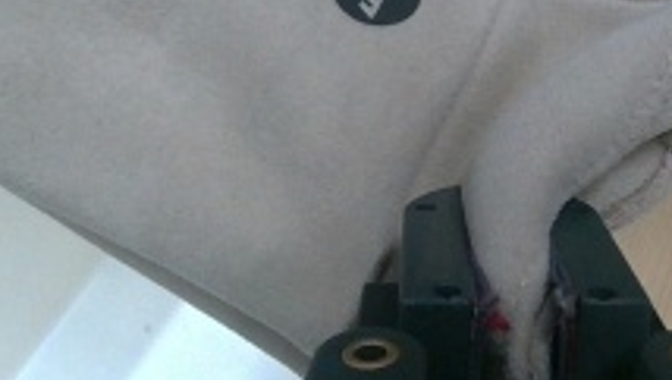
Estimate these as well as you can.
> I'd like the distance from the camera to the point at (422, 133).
around 12 centimeters
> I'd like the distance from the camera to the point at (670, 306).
around 27 centimeters
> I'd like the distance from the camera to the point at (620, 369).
around 7 centimeters
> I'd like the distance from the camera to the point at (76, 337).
around 34 centimeters
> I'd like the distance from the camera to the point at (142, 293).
around 34 centimeters
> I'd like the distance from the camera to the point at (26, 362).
around 34 centimeters
